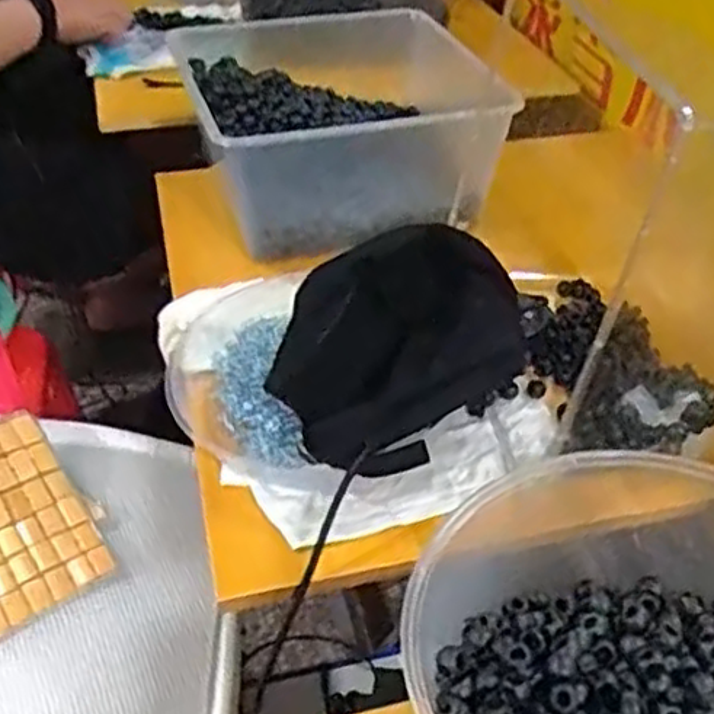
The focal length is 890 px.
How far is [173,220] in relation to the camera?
3.609ft

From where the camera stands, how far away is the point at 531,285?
801 mm

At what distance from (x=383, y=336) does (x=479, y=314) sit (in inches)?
2.67

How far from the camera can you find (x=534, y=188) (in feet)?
3.32

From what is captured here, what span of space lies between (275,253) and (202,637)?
387mm

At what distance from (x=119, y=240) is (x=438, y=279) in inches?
29.66

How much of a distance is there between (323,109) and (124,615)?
560 mm

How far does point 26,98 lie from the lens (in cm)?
107.3

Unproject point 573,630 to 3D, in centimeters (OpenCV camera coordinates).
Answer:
(11.2, 14.2, 45.1)

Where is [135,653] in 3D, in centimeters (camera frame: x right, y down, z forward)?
(-17.9, 24.1, 72.8)

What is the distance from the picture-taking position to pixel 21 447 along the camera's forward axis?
825mm

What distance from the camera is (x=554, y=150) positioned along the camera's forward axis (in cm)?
108.5

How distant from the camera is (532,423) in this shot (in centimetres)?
71.4

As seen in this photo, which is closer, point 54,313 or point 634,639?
point 634,639

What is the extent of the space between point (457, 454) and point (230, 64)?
1.816 feet

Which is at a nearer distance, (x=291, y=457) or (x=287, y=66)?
(x=291, y=457)

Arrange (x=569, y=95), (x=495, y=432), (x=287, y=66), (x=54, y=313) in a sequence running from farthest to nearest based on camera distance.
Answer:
(x=54, y=313) > (x=569, y=95) > (x=287, y=66) > (x=495, y=432)

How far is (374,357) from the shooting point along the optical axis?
616 millimetres

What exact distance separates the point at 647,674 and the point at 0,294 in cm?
92.6

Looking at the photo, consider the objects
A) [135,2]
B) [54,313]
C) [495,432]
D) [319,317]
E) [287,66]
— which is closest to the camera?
[319,317]

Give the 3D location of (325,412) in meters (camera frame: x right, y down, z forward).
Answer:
(-0.022, 0.038, 0.611)

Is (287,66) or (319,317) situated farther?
(287,66)

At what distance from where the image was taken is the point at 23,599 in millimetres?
746
